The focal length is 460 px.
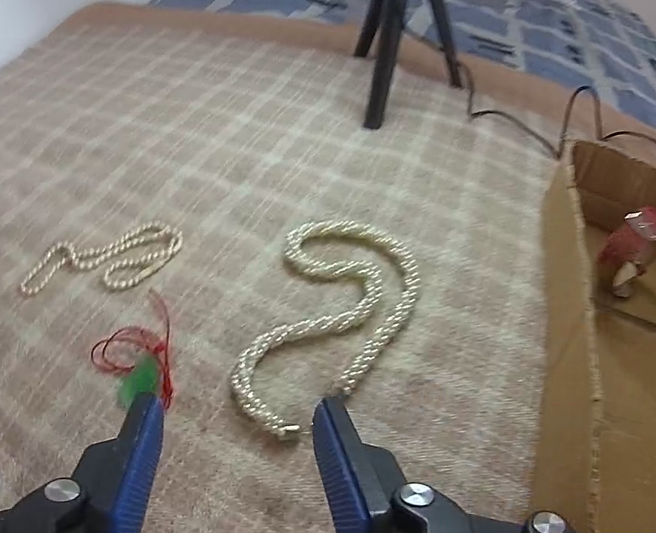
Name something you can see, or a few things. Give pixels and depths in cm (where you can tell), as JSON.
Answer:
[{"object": "red cord", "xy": [147, 362]}, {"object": "open cardboard box", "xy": [573, 362], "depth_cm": 18.5}, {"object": "black tripod", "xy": [401, 10], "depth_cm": 34.2}, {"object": "thick twisted pearl necklace", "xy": [341, 317]}]

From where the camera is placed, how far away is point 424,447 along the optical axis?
20.1 cm

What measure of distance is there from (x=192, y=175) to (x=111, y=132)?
103mm

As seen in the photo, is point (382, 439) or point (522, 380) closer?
point (382, 439)

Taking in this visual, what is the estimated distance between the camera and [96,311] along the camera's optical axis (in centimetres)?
23.5

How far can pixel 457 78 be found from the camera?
43.1 cm

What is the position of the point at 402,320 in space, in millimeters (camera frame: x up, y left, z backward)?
(-28, -40, -244)

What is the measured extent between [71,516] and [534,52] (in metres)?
0.734

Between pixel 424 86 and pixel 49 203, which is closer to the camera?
pixel 49 203

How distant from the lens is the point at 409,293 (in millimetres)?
255

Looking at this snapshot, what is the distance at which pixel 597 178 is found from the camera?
0.287 m

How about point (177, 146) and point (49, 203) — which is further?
point (177, 146)

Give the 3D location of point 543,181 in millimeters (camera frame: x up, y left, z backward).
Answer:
(69, -178, -344)

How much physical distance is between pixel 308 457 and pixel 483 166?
260 millimetres

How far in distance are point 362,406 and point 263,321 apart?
6.9 cm

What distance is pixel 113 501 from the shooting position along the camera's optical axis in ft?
0.217

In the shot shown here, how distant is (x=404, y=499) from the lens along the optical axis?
77 millimetres

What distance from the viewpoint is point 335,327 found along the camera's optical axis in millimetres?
238
